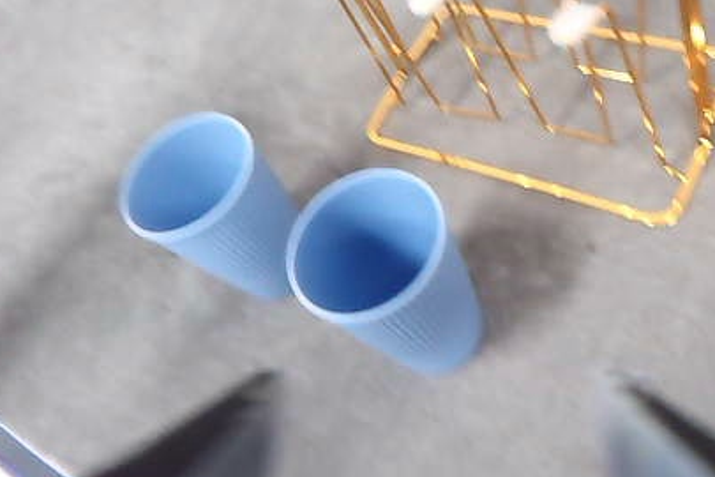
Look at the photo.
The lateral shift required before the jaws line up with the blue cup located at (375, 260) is 4.4 centimetres left.
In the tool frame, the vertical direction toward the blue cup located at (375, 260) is down.
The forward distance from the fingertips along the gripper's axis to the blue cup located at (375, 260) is 29.8 centimetres.
